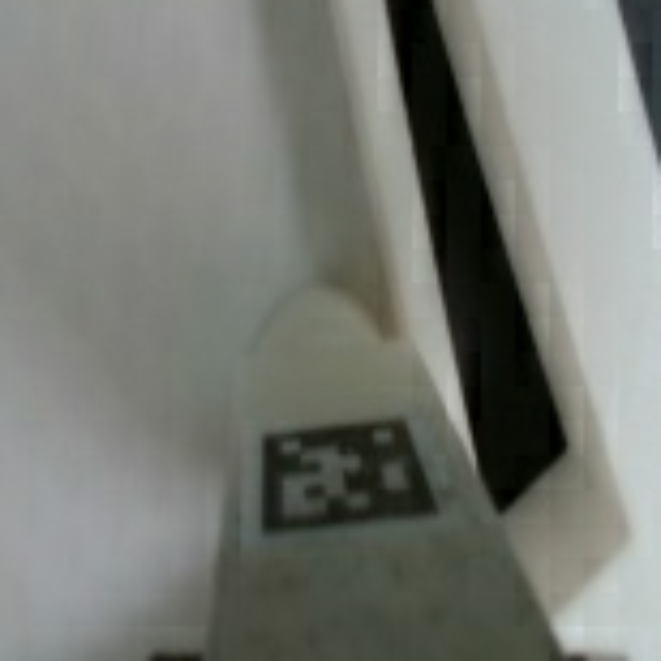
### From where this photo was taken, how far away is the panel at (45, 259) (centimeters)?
13.5cm

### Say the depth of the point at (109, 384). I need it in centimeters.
13.8cm

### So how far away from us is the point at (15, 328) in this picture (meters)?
0.136m

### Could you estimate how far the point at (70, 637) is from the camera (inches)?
4.8in

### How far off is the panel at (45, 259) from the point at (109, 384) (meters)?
0.019m

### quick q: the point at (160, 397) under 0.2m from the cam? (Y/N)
Y

